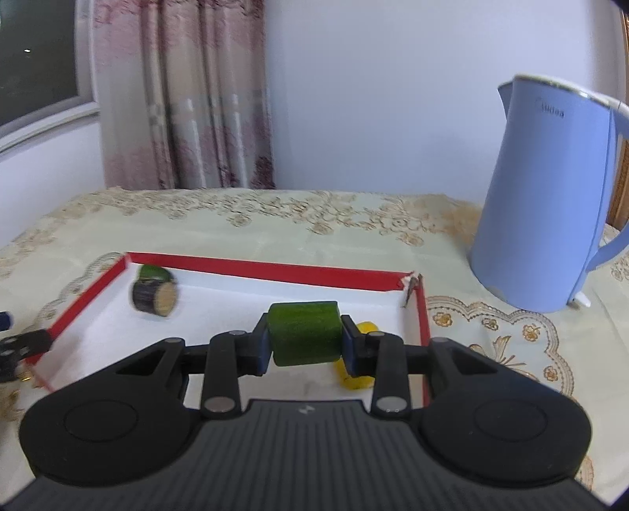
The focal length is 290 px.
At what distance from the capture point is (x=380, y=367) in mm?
74

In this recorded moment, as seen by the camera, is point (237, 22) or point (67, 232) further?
point (237, 22)

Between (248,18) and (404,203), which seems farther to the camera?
(248,18)

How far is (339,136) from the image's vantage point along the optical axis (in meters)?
1.03

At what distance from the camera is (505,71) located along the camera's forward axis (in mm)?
565

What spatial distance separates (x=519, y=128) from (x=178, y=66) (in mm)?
856

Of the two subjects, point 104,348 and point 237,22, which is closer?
point 104,348

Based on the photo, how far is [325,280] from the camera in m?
0.26

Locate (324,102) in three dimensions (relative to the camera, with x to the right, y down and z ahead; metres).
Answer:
(0.070, -0.545, 0.994)

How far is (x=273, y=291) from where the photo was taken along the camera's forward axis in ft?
0.90

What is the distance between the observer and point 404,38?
2.304ft

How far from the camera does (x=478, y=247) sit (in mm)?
292

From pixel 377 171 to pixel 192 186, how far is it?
0.64m

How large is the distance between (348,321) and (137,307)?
0.21 metres

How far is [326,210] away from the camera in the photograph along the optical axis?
1.438ft

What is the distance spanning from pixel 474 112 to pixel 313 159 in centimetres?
64.9

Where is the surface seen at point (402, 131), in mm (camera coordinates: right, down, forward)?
(321, -390, 875)
